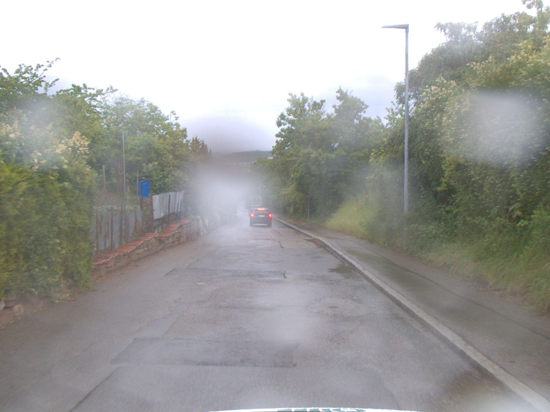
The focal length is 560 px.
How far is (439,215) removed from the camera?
14.6 m

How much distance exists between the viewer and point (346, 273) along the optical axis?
1272 centimetres

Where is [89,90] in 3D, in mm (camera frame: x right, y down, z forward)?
(-12238, -7317, 37028)

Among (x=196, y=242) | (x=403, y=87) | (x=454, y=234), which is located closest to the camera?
(x=454, y=234)

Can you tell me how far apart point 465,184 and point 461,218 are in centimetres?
110

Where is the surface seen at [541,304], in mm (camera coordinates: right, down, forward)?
(3405, 1200, 6984)

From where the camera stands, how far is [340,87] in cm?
3498

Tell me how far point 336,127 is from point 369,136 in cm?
266

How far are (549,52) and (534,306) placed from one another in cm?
428

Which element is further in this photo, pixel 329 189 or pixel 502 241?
pixel 329 189

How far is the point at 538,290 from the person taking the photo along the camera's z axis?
7.24 meters

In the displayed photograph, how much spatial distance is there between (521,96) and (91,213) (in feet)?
25.6

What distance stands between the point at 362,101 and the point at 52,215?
2850cm

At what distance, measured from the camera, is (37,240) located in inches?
316

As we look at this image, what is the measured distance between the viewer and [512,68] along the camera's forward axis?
32.7 feet

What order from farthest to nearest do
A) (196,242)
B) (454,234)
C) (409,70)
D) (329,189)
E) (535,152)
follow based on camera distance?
(329,189)
(196,242)
(409,70)
(454,234)
(535,152)

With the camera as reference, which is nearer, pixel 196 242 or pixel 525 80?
pixel 525 80

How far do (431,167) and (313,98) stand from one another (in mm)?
31161

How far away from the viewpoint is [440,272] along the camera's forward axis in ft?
36.7

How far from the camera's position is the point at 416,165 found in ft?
50.0

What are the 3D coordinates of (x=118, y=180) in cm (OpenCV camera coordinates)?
(-706, -109, 2522)

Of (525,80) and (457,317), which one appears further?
(525,80)

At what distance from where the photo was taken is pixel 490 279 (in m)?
8.83
